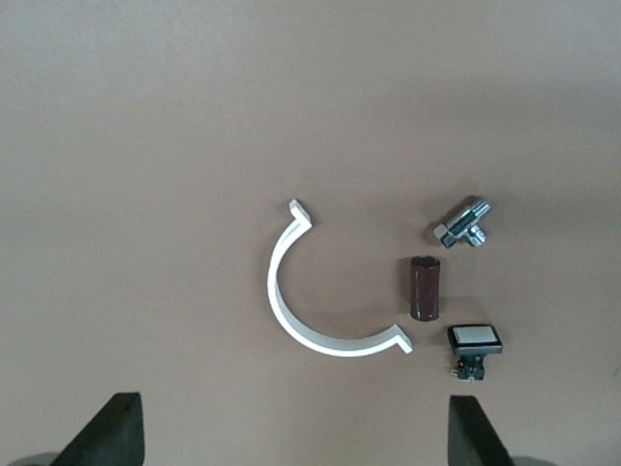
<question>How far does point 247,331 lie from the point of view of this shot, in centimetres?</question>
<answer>56.7 cm</answer>
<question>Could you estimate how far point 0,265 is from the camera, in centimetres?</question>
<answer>54.7 cm</answer>
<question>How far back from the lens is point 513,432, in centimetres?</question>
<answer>60.7 cm</answer>
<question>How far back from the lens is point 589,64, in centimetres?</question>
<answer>46.9 cm</answer>
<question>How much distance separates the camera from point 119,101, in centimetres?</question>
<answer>48.9 cm</answer>
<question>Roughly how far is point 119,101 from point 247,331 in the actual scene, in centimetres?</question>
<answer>26.5 cm</answer>
